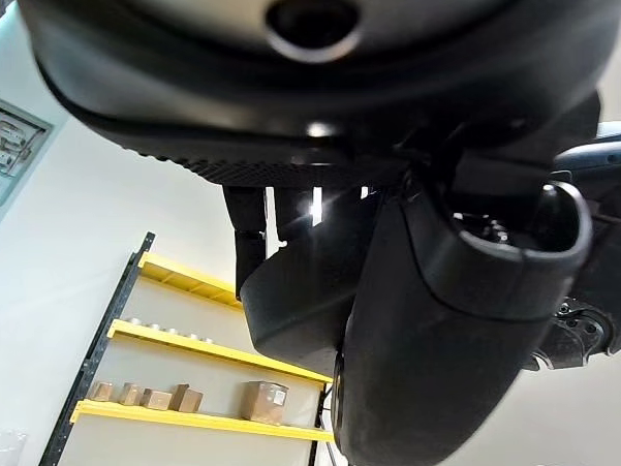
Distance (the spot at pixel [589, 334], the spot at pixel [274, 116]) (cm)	23
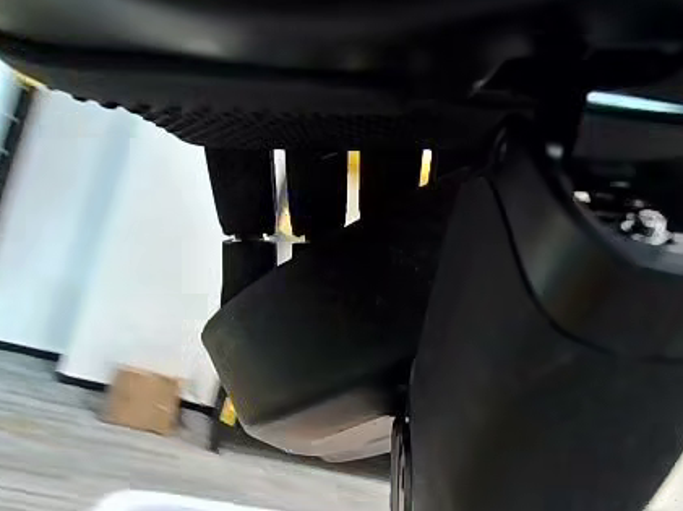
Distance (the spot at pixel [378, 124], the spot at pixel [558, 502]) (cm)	6
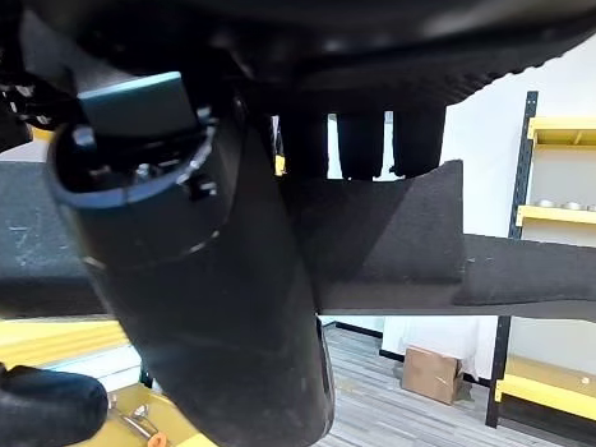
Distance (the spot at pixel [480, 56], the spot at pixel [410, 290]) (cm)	6
